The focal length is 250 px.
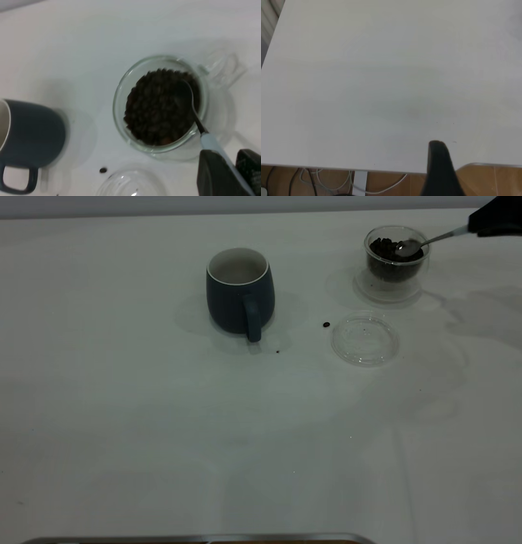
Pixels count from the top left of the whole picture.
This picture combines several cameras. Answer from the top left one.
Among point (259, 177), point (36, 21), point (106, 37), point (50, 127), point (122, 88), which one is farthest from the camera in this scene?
point (36, 21)

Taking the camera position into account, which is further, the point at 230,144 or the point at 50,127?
the point at 50,127

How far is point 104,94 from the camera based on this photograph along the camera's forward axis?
33.9 cm

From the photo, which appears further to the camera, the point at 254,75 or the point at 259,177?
the point at 254,75

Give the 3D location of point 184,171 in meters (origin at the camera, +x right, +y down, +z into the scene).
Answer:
(0.058, 0.073, 0.255)

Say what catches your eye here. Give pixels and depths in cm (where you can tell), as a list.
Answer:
- spoon (201, 127)
- beans (163, 104): 22.0 cm

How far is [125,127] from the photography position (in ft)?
0.745

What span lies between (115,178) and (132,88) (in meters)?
0.119

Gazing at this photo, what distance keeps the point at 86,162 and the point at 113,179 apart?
1.94 inches

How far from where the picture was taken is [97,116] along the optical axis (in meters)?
0.335

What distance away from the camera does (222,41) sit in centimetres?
27.4

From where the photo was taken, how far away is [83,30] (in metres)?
0.400

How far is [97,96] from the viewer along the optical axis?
0.346 meters

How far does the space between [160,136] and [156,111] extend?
0.024 meters

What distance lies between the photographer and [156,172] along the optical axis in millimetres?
271

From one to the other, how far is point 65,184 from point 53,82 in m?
0.163

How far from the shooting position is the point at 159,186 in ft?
0.866

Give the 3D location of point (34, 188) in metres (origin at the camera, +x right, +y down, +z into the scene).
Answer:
(-0.126, 0.117, 0.333)
